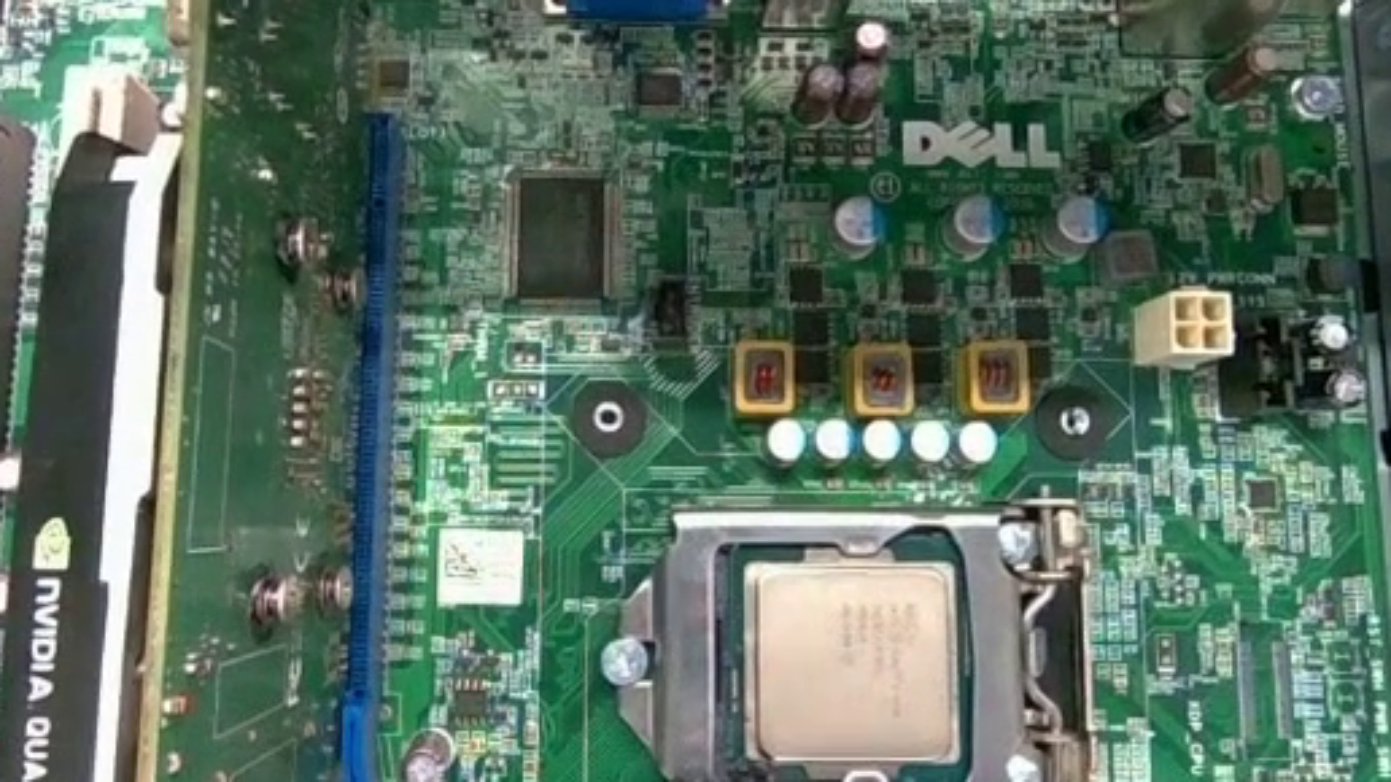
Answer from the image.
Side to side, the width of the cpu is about 0.031 metres.
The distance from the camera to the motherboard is 0.171 metres.
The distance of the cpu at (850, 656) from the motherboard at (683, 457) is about 0.040 metres.
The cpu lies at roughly 0.162 metres from the camera.
